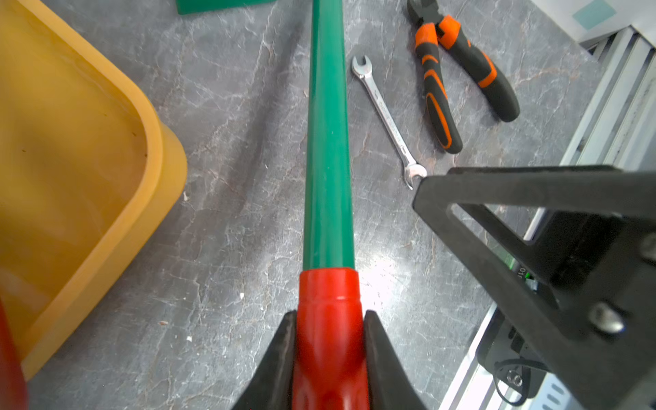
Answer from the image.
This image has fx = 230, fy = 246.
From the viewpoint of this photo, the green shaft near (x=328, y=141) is 4.3 in away.
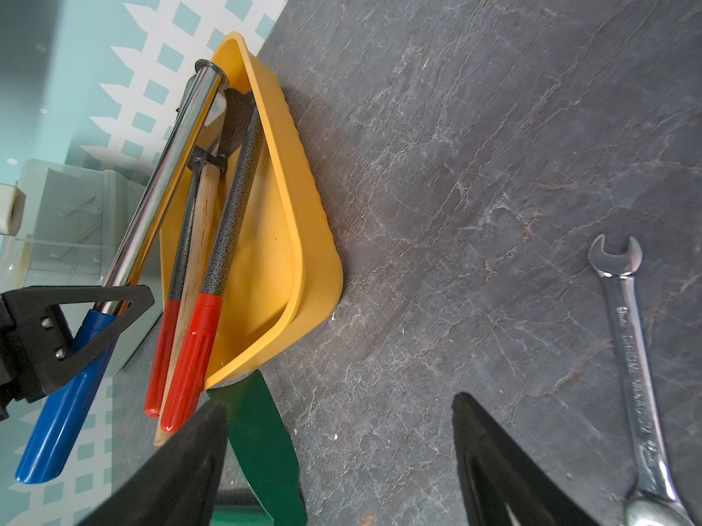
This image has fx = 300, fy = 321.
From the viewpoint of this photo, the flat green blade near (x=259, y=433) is 10.9 in away.
